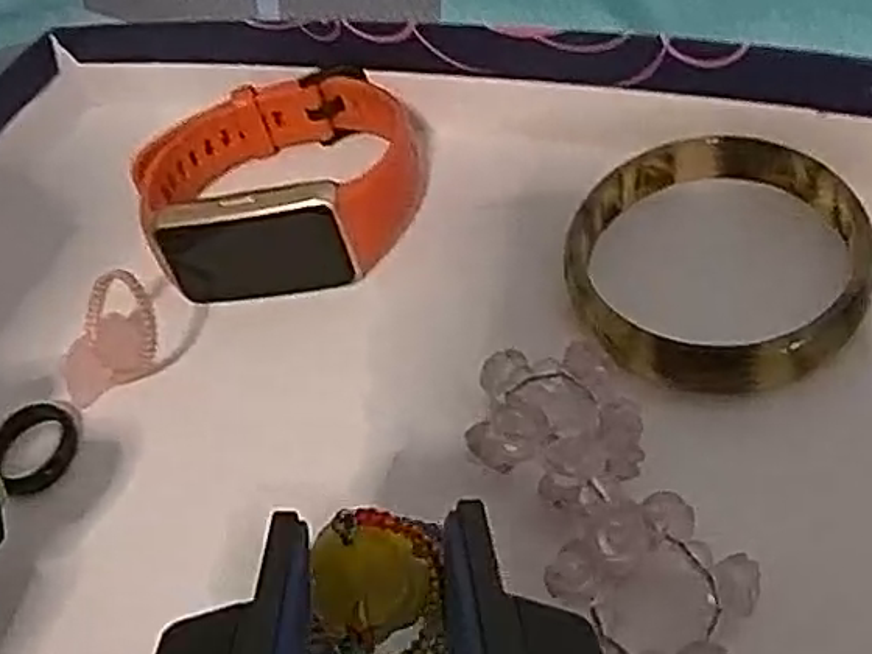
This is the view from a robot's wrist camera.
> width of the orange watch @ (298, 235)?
6.3 centimetres.
